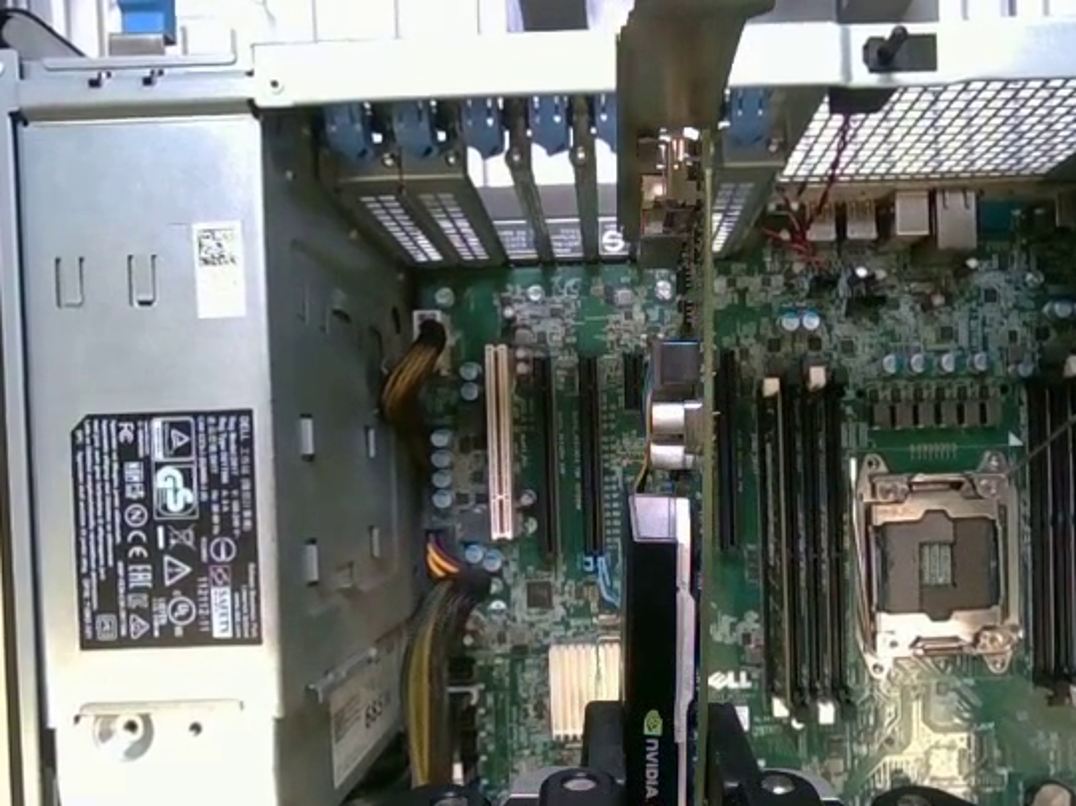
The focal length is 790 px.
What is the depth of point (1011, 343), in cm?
35.5
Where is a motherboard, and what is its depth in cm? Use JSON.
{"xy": [919, 438], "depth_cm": 35.7}
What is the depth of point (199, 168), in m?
0.211
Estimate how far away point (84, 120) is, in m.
0.211
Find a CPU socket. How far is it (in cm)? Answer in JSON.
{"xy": [937, 536], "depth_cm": 35.6}
